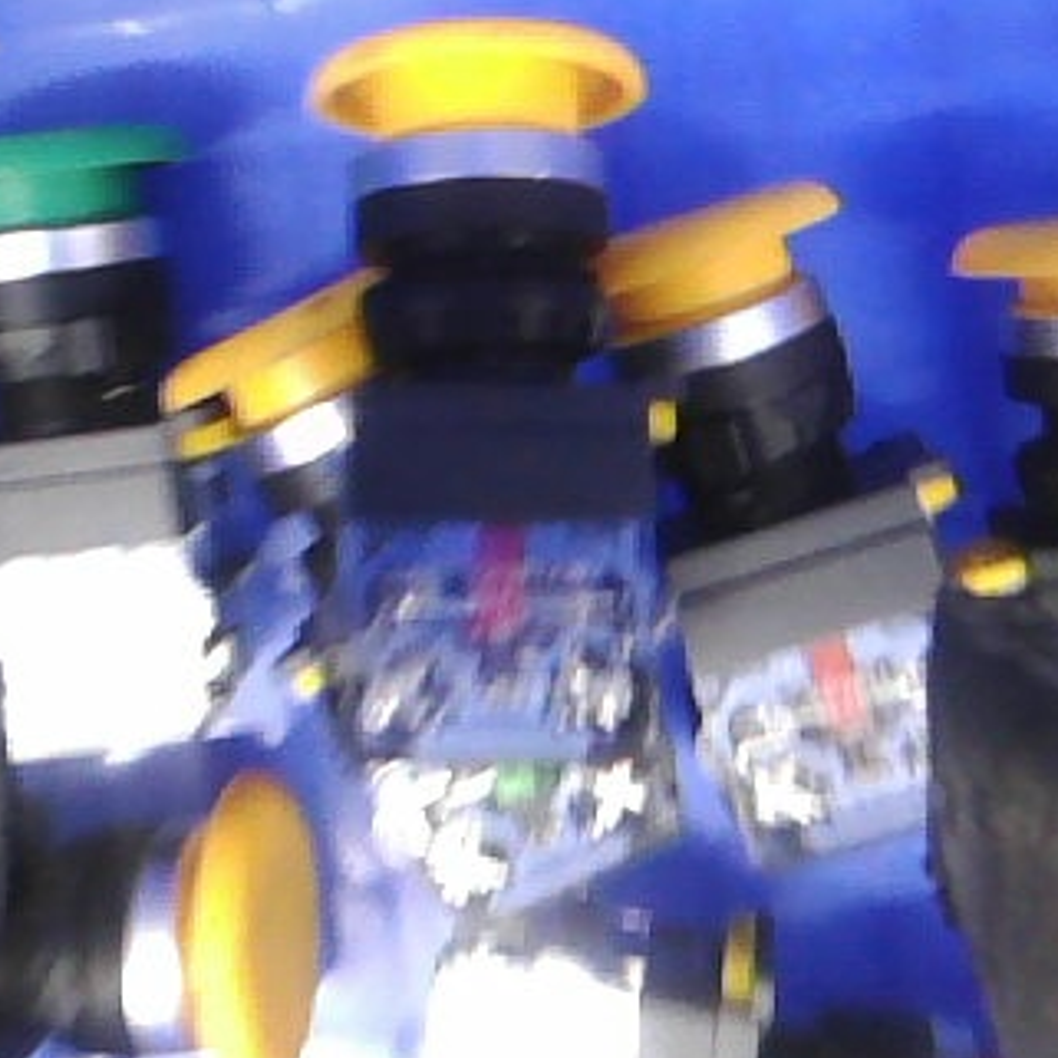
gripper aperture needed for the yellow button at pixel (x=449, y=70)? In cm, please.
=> roughly 1.1cm
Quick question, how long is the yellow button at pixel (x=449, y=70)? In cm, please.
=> Looks like 3.7cm.
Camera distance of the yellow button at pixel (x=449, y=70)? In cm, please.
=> Somewhere near 17.3cm.
